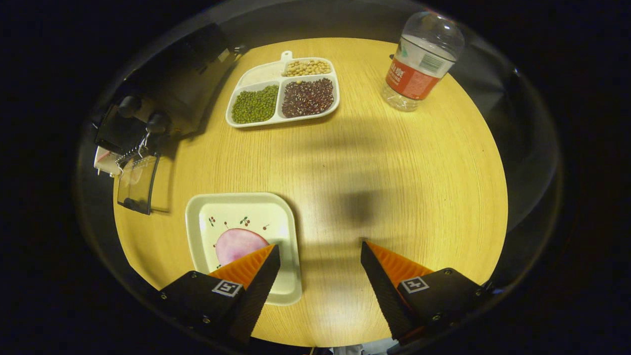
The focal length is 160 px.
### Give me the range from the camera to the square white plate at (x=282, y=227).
15.5 cm from the camera.

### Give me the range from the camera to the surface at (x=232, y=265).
9.3 cm from the camera.

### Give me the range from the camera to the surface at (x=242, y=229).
15.7 cm from the camera.

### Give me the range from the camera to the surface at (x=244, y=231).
15.5 cm from the camera.

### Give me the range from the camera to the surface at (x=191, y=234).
15.2 cm from the camera.

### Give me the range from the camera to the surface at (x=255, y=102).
18.6 cm from the camera.

